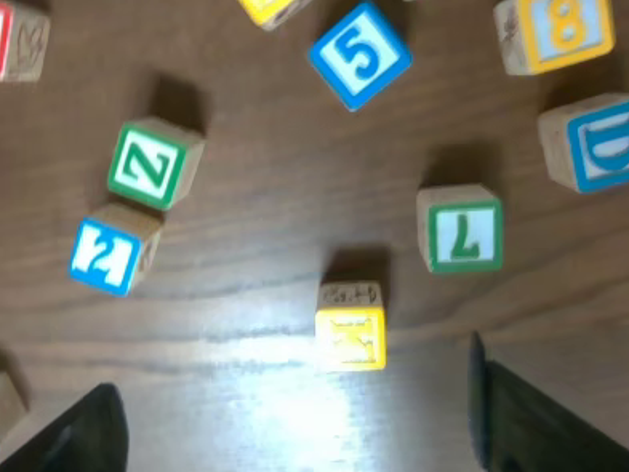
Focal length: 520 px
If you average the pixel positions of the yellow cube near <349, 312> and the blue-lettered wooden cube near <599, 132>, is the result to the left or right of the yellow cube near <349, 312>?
right
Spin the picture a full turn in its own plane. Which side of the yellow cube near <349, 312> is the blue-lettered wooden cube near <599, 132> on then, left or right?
right
